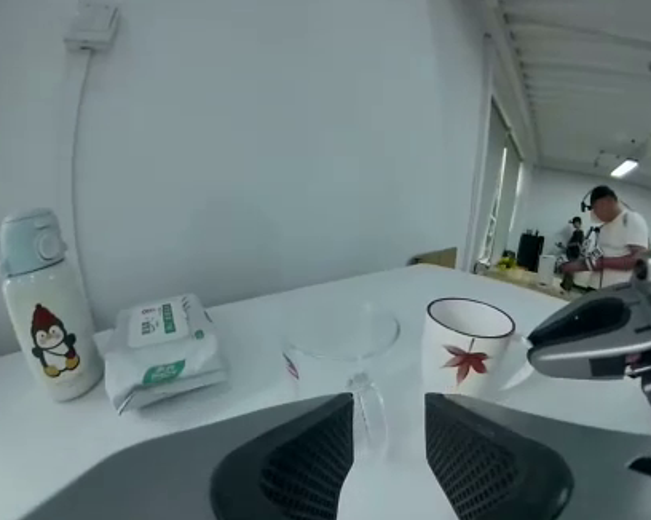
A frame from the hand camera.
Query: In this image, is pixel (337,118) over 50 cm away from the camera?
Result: Yes
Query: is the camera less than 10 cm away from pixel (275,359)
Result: No
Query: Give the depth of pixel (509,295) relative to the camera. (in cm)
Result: 47.3 cm
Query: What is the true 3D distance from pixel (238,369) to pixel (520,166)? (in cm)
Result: 529.2 cm
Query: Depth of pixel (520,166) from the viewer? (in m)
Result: 3.486 m
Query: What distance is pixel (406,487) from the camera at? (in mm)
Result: 124 mm
